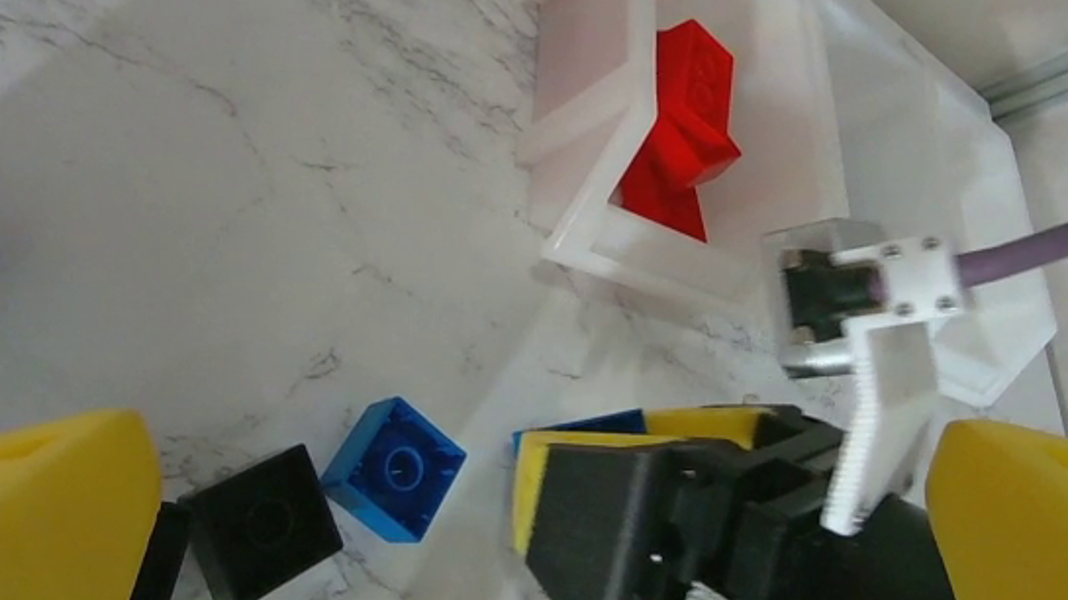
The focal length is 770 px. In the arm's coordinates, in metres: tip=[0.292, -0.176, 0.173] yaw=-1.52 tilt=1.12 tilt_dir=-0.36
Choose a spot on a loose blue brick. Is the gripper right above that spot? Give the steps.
Loose blue brick: pixel (394, 463)
Spot straight below the gripper: (192, 513)
Offset right in the image: about 0.058 m
Offset up in the image: about 0.019 m
Image right, in the arm's axes = (cos(yaw), sin(yaw)) = (cos(-1.52), sin(-1.52)) = (0.051, -0.999)
Image up, in the arm's axes = (-sin(yaw), cos(yaw)) = (0.999, 0.051)
Move = offset right * image right + offset up * image up = 0.058 * (0.051, -0.999) + 0.019 * (0.999, 0.051) = (0.022, -0.057) m
New position = tip + move = (0.292, -0.176) + (0.022, -0.057) = (0.314, -0.233) m
Length of the move = sqrt(0.022^2 + (-0.057)^2) = 0.061 m
Lined up (within 0.02 m)? 0.061 >= 0.02, so no
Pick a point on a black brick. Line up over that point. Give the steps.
Black brick: pixel (261, 522)
Spot straight below the gripper: (192, 513)
Offset right in the image: about 0.018 m
Offset up in the image: about -0.001 m
Image right, in the arm's axes = (cos(yaw), sin(yaw)) = (cos(-1.52), sin(-1.52)) = (0.051, -0.999)
Image up, in the arm's axes = (-sin(yaw), cos(yaw)) = (0.999, 0.051)
Move = offset right * image right + offset up * image up = 0.018 * (0.051, -0.999) + (-0.001) * (0.999, 0.051) = (0.000, -0.018) m
New position = tip + move = (0.292, -0.176) + (0.000, -0.018) = (0.292, -0.194) m
Length of the move = sqrt(0.000^2 + (-0.018)^2) = 0.018 m
Already lined up (within 0.02 m)? 0.018 < 0.02, so yes
